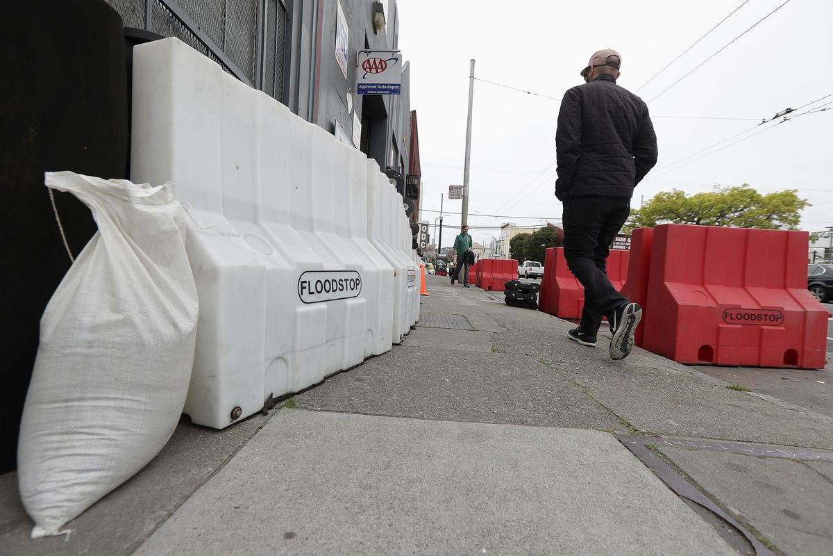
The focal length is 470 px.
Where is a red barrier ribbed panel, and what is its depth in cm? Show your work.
Position in the image: (732, 297)
Edge pixels: (650, 274), (825, 326)
Size in the image = sqrt((825 - 650)**2 + (326 - 274)**2) = 183 px
Actual size ~ 97.5 cm
Depth = focal length * actual size / size in the image = 470 * 97.5 / 183 = 250.4 cm
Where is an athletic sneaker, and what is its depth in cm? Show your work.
Position in the image: (624, 329)
Edge pixels: (616, 359), (629, 304)
Size in the image = sqrt((629 - 616)**2 + (359 - 304)**2) = 57 px
Actual size ~ 25.6 cm
Depth = focal length * actual size / size in the image = 470 * 25.6 / 57 = 211.1 cm
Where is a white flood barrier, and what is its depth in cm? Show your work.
Position in the image: (264, 232)
Edge pixels: (174, 38), (321, 379)
Size in the image = sqrt((321 - 174)**2 + (379 - 38)**2) = 371 px
Actual size ~ 111.2 cm
Depth = focal length * actual size / size in the image = 470 * 111.2 / 371 = 140.9 cm
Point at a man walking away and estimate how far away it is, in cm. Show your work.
Position in the image: (600, 189)
Edge pixels: (600, 51), (611, 356)
Size in the image = sqrt((611 - 600)**2 + (356 - 51)**2) = 305 px
Actual size ~ 148.2 cm
Depth = focal length * actual size / size in the image = 470 * 148.2 / 305 = 228.4 cm
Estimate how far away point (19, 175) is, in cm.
102.7
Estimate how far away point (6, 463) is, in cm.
105.5
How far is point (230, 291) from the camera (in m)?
1.221
